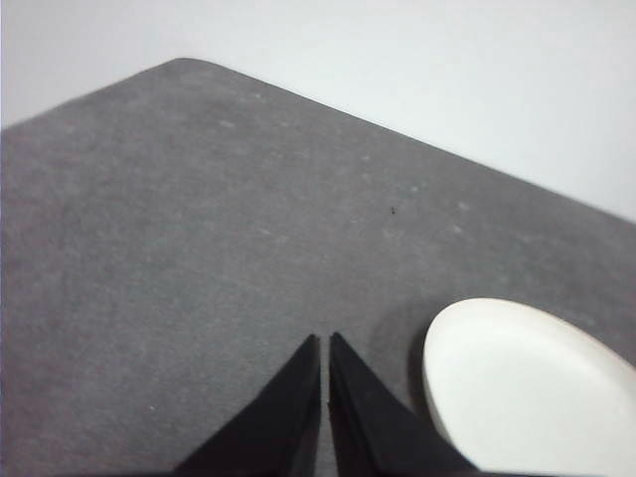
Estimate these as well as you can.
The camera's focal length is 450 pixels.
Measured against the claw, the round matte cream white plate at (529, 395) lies right.
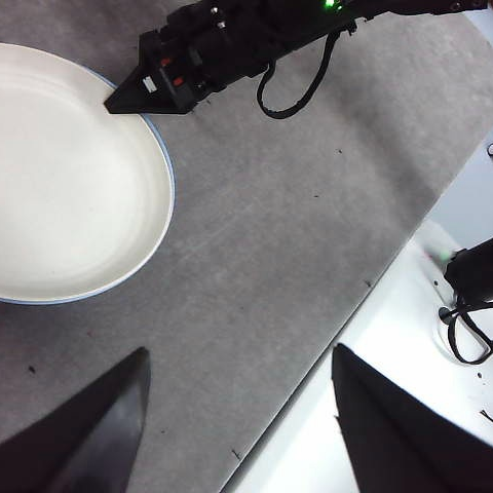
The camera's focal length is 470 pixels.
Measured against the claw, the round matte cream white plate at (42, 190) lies left.
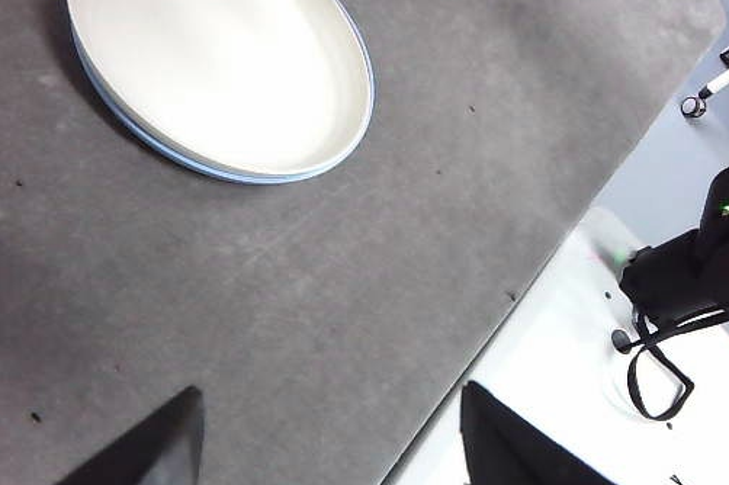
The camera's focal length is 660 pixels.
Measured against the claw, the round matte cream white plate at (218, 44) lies left.
